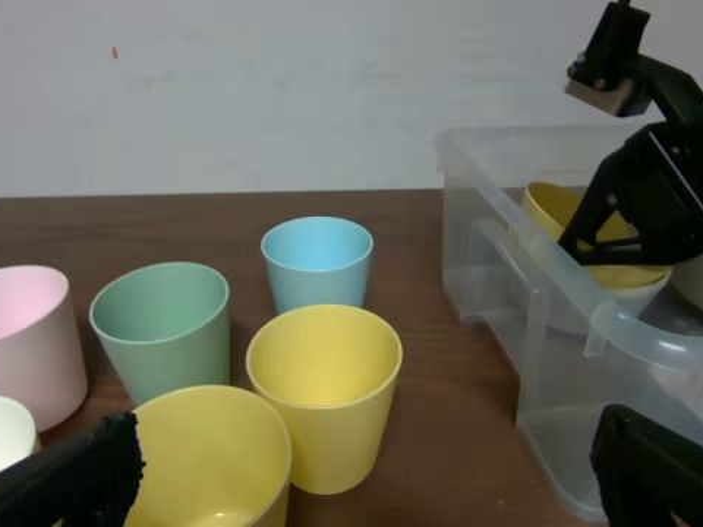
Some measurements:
Which is at a greater distance from the camera, the surface at column 306, row 41 or the surface at column 626, row 365? the surface at column 306, row 41
i need the depth for the surface at column 25, row 106
Answer in cm. Roughly is fine. about 54 centimetres
For this image, is the surface at column 435, row 122 less than 100 centimetres away from the camera? yes
So how far away from us is the surface at column 306, row 122 in this picture, in cm? Roughly is fine. about 57 centimetres
